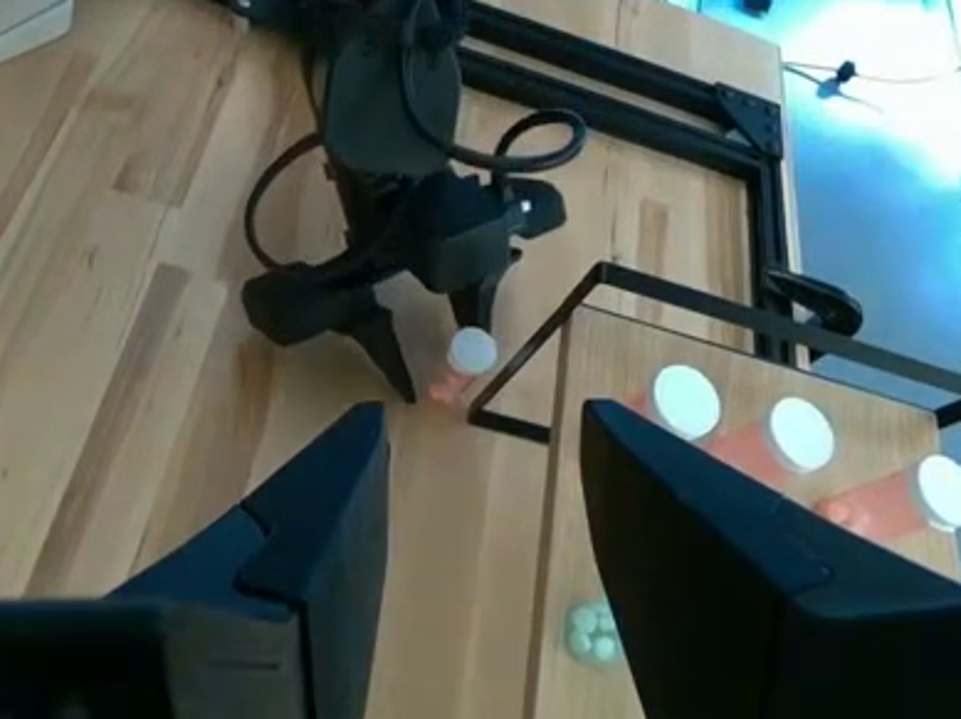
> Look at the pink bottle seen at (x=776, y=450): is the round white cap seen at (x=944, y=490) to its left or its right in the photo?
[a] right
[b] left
[a] right
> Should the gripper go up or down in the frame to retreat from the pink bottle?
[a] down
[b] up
[b] up
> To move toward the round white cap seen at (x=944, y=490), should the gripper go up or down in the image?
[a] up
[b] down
[b] down
